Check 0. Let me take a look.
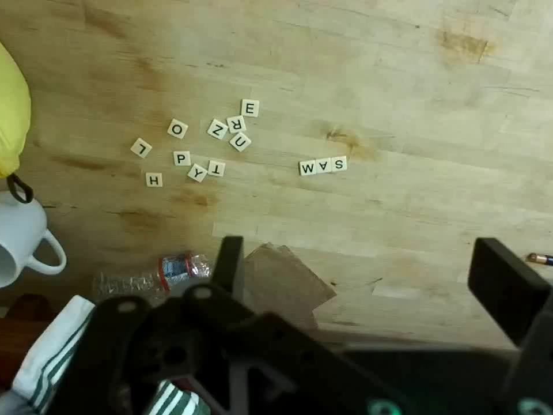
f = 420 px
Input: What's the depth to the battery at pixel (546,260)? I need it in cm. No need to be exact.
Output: 61
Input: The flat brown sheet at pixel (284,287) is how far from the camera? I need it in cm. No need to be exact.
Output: 62
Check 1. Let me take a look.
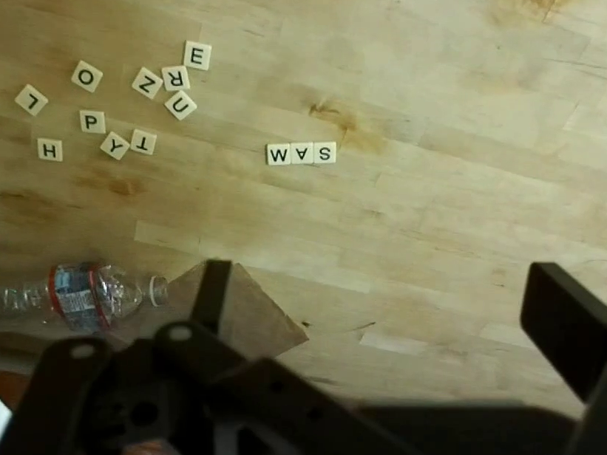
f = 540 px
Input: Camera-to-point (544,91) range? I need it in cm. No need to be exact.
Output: 43
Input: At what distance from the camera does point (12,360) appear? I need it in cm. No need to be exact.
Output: 58
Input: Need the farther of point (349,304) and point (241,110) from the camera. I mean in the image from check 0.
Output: point (349,304)
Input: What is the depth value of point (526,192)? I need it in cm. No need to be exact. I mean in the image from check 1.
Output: 48
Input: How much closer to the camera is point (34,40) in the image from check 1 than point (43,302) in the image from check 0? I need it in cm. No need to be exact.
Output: 15
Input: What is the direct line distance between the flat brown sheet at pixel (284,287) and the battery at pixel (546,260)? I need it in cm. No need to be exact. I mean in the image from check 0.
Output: 38
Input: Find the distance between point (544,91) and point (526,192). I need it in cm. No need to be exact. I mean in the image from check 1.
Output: 9
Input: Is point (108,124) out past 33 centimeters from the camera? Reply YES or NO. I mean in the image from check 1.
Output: YES
